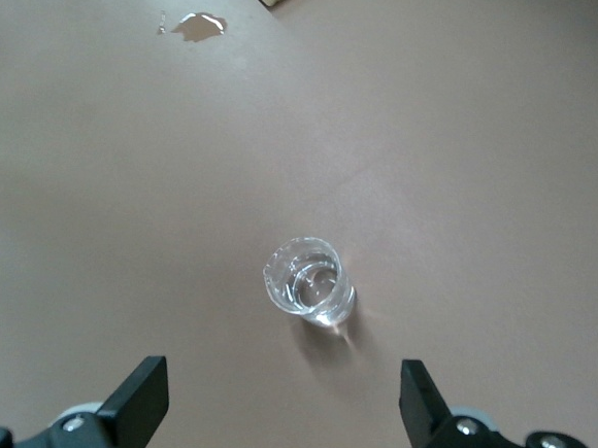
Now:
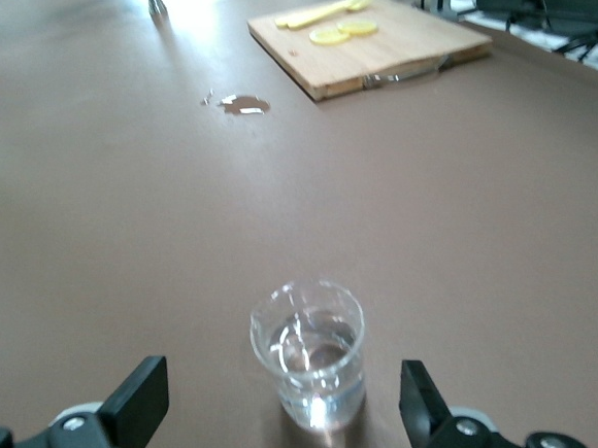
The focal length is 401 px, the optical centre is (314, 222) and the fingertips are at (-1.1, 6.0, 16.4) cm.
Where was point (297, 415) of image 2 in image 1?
[312, 320]
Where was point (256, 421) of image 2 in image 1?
[286, 327]
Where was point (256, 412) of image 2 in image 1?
[284, 321]
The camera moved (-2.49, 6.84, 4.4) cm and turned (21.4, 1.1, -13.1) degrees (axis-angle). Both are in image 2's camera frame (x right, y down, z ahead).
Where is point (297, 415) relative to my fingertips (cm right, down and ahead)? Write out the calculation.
Same point in image 1: (312, 320)
Lens distortion: small
Corrected for the turn = (312, 320) rotated by (-21.4, -1.1, 13.1) degrees = (257, 498)
Disparity in y = 498 − 415 = 83 px
Pixels from centre = 498 − 222 = 276 px
Depth = (focal length × move down − pixels from centre × move ahead) / disparity = (401 × 6.84 − 276 × 4.4) / 83 = (2742.84 − 1214.4) / 83 = 1528.44 / 83 = 18.4 cm
Right of the camera = (x − centre x) × depth / focal length = (297 − 314) × 18.4 / 401 = -0.8 cm
Down from the camera = (y − centre y) × depth / focal length = (415 − 222) × 18.4 / 401 = 8.9 cm
From the fingertips = (right, down, depth) − fingertips = (-0.8, 8.9, 18.4) − (-1.1, 6.0, 16.4) = (0.3, 2.9, 2.0) cm
Would the fingertips close on that exact spot? no
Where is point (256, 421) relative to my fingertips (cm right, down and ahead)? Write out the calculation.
Same point in image 1: (286, 327)
Lens distortion: small
Corrected for the turn = (286, 327) rotated by (-21.4, -1.1, 13.1) degrees = (225, 500)
Disparity in y = 500 − 421 = 79 px
Pixels from centre = 500 − 222 = 278 px
Depth = (focal length × move down − pixels from centre × move ahead) / disparity = (401 × 6.84 − 278 × 4.4) / 79 = (2742.84 − 1223.2) / 79 = 1519.64 / 79 = 19.2 cm
Right of the camera ≈ -2.8 cm
Down from the camera ≈ 9.7 cm
From the fingertips = (right, down, depth) − fingertips = (-2.8, 9.7, 19.2) − (-1.1, 6.0, 16.4) = (-1.7, 3.7, 2.8) cm
Would the fingertips close on that exact spot? no
